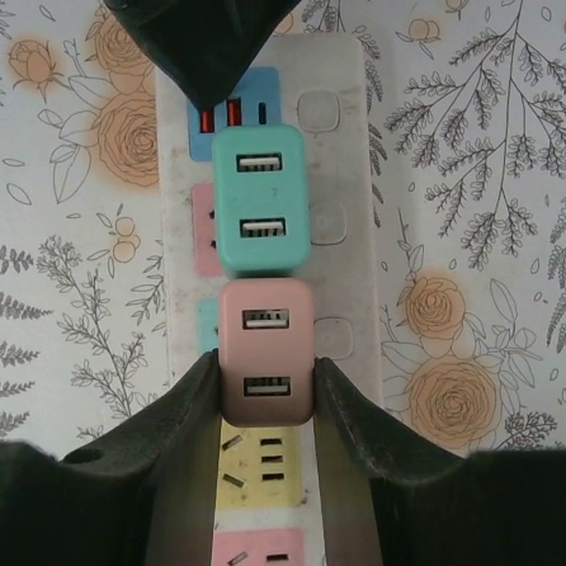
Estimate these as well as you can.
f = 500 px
To help a person at the camera spot the pink plug, should I tell them it's right or left of the white power strip?
[A] right
[B] left

[B]

To crop this photo so the pink plug is cut out but the white power strip stays in, which side should be trimmed: right or left?
[A] left
[B] right

[A]

